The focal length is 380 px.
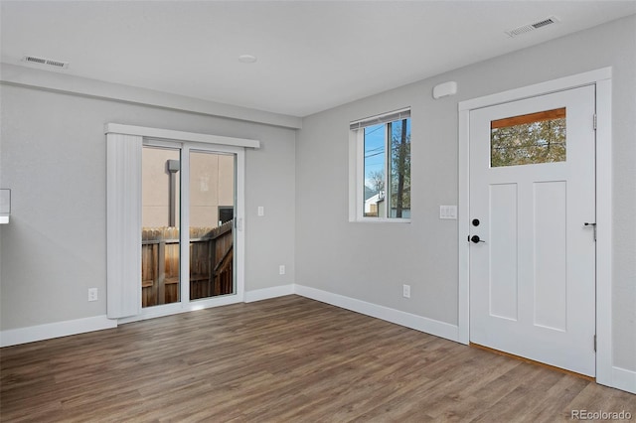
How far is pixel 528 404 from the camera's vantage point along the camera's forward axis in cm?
236

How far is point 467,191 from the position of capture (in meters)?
3.42

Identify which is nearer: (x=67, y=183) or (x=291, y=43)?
(x=291, y=43)

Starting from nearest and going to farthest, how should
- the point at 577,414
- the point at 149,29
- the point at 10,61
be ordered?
the point at 577,414 < the point at 149,29 < the point at 10,61

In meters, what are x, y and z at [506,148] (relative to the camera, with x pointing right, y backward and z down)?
(1.59, -3.18, -0.53)

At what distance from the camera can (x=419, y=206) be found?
3.84 meters

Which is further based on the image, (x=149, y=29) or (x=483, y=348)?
(x=483, y=348)

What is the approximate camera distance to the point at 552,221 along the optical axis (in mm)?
2896

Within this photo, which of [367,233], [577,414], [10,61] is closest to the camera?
[577,414]

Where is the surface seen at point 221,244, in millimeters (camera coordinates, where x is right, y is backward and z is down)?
(-1251, -4848, 430)

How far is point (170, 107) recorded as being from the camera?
424cm

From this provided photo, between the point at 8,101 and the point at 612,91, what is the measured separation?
16.3 feet

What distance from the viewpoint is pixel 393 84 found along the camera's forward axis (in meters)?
3.97

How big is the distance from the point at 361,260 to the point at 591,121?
2.62m

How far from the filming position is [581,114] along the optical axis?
2.75m

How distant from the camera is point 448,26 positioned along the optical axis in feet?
8.83

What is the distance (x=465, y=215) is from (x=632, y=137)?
1.31 metres

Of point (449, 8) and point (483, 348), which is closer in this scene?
point (449, 8)

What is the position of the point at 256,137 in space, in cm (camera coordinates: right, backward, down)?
(-84, -513, -101)

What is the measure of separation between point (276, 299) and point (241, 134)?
2.29 m

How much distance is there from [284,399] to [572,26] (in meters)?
3.27

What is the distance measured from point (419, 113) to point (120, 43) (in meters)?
2.75

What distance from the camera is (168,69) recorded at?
3500 mm
